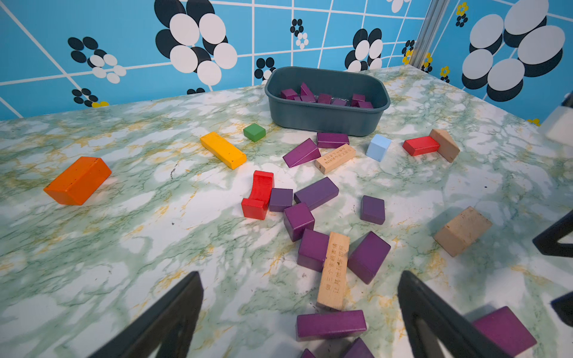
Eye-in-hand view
farther from camera (the spot at 357,250 vs the spot at 359,103) = spot at 359,103
Distance (the spot at 357,250, the spot at 270,250) (millimeters) = 101
camera range to the spot at 270,250 (millimeters) = 243
the spot at 206,140 distance from viewpoint (millimeters) = 355
Euclidean distance the spot at 304,164 to the spot at 206,140 (millimeters) = 178
